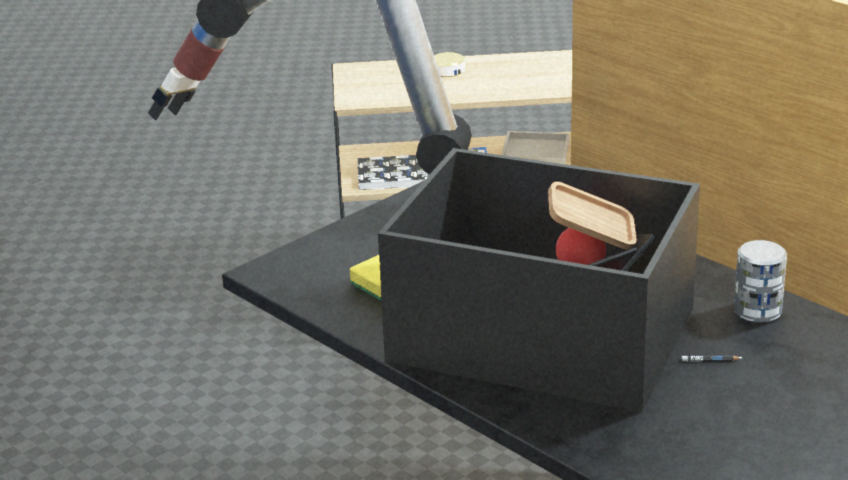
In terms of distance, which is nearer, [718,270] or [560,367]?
[560,367]

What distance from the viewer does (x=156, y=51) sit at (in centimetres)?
601.6

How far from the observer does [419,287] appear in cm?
225.5

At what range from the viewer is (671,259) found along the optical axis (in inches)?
87.72

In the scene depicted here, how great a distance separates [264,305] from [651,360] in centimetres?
67.1

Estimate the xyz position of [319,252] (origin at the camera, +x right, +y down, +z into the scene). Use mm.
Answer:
(-178, 21, 2647)

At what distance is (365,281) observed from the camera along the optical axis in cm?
251.3

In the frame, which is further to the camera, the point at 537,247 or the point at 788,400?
the point at 537,247

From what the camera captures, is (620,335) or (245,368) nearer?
(620,335)

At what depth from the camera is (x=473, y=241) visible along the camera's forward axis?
2537mm

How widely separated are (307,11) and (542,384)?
4302mm

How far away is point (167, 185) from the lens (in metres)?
4.99

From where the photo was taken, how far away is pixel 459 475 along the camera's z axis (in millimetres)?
3612

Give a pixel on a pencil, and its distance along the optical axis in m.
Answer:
(709, 358), 2.310 m

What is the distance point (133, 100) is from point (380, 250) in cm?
353.3

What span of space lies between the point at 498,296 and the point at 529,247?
0.31 metres

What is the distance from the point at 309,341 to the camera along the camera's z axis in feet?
13.59

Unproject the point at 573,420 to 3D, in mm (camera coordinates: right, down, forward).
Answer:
(211, 255, 2194)
